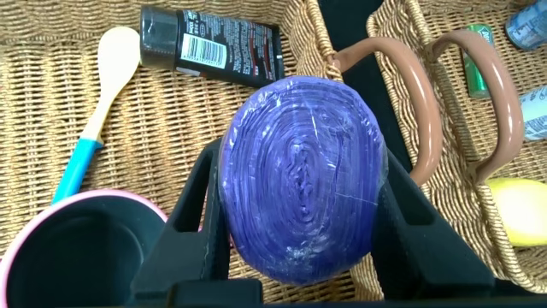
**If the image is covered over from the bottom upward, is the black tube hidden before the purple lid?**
No.

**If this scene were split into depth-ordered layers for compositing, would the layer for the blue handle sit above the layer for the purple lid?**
No.

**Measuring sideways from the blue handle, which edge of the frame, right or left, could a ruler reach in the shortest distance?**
Left.

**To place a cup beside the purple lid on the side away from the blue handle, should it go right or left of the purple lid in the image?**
Right.

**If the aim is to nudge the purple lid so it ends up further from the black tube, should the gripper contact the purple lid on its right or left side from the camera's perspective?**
Left.

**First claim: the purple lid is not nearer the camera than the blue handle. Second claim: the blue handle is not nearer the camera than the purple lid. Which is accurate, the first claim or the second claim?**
The second claim.

